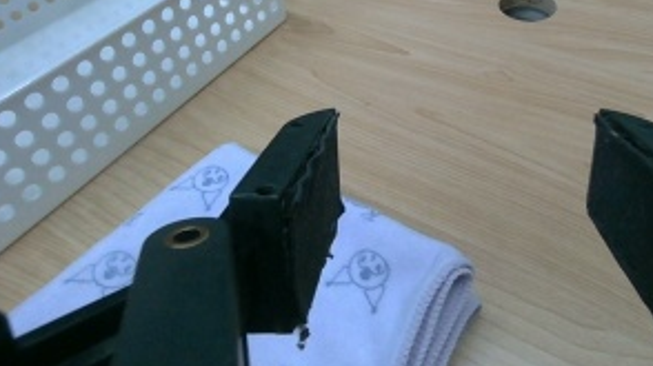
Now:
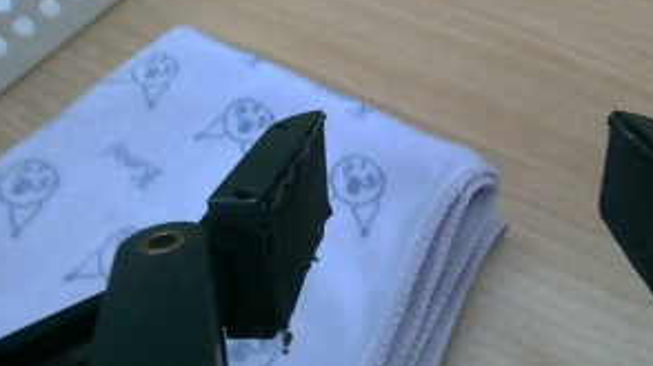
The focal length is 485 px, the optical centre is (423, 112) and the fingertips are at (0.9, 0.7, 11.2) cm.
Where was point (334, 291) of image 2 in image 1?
[351, 355]
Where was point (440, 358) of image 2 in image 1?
out of view
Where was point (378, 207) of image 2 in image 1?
[384, 290]
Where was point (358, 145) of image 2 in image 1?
[369, 242]
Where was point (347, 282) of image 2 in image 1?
[361, 348]
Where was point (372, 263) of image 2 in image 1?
[380, 333]
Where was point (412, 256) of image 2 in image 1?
[409, 327]
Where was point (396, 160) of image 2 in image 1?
[397, 254]
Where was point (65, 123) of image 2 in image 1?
[141, 221]
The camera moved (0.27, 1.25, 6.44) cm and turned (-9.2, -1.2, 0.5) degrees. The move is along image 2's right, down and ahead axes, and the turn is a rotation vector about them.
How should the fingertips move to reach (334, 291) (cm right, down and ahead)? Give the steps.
Match in image 1: (351, 355)
Lens distortion: small
With the camera's turn undone = (351, 355) rotated by (9.2, 1.2, -0.5) degrees = (367, 264)
Parallax in x = 367 − 334 = 33 px
Pixels from centre = 367 − 423 = -56 px
Depth = (focal length × move right − pixels from centre × move ahead) / parallax = (485 × 0.27 − (-56) × 6.44) / 33 = (130.95 − (-360.64)) / 33 = 491.59 / 33 = 14.9 cm
Right of the camera = (x − centre x) × depth / focal length = (334 − 423) × 14.9 / 485 = -2.7 cm
Down from the camera = (y − centre y) × depth / focal length = (291 − 112) × 14.9 / 485 = 5.5 cm
From the fingertips = (right, down, depth) − fingertips = (-2.7, 5.5, 14.9) − (0.9, 0.7, 11.2) = (-3.6, 4.8, 3.7) cm
Between the fingers? no
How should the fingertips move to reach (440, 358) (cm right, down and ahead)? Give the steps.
Match in image 1: out of view, so can't triangulate
Depth by eye ≈ 14.6 cm
Right of the camera = (x − centre x) × depth / focal length = (440 − 423) × 14.6 / 485 = 0.5 cm
Down from the camera = (y − centre y) × depth / focal length = (358 − 112) × 14.6 / 485 = 7.4 cm
From the fingertips = (right, down, depth) − fingertips = (0.5, 7.4, 14.6) − (0.9, 0.7, 11.2) = (-0.4, 6.7, 3.4) cm
Between the fingers? no
